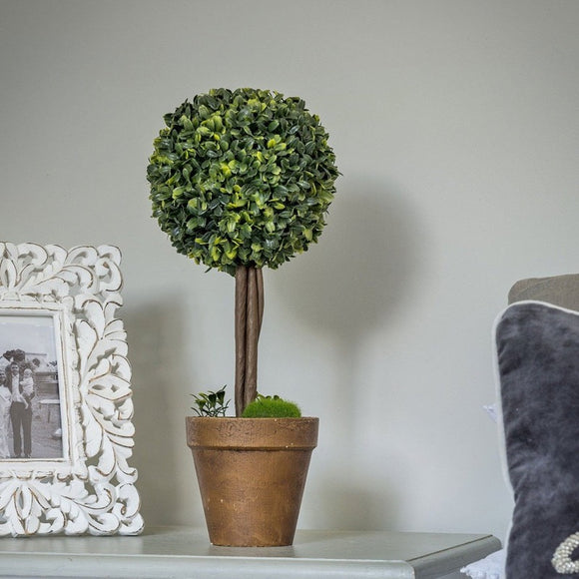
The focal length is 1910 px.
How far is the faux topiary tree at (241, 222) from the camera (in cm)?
171.3
